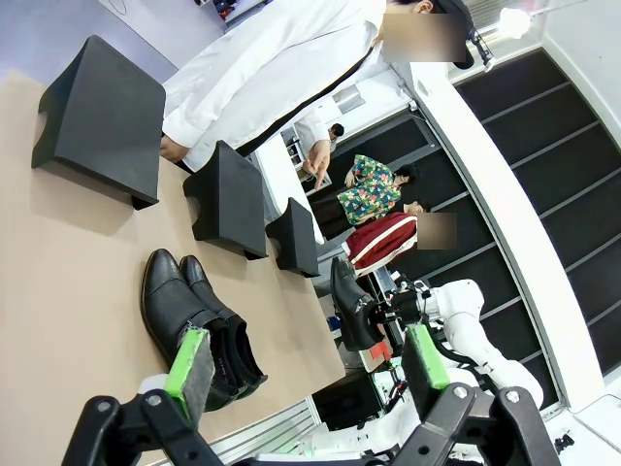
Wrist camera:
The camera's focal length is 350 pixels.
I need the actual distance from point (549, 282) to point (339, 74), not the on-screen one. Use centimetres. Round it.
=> approx 420 centimetres
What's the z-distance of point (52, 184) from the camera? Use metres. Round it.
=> I'd estimate 0.41 metres.
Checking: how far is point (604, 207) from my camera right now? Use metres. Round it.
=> Its depth is about 3.49 metres.
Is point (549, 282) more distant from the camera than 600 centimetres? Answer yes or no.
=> no
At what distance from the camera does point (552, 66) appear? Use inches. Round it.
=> Maybe 161 inches.
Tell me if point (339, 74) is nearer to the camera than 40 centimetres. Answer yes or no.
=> no
